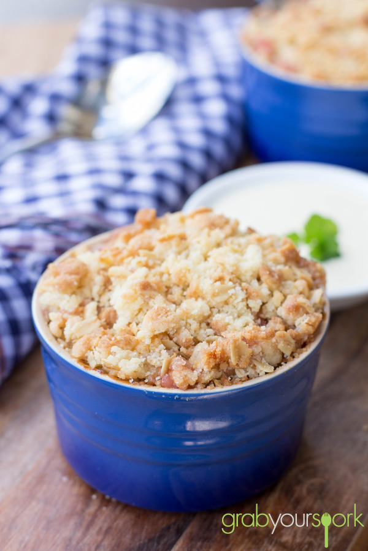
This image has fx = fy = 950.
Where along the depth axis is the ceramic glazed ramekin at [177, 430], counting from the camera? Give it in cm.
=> 30.2 cm
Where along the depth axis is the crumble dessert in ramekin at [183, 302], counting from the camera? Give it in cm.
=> 31.5 cm
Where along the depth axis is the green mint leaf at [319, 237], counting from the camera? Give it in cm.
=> 41.2 cm
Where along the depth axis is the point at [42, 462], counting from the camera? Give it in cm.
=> 35.0 cm
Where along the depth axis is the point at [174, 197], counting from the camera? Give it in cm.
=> 46.3 cm
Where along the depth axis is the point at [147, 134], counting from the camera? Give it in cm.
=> 51.0 cm
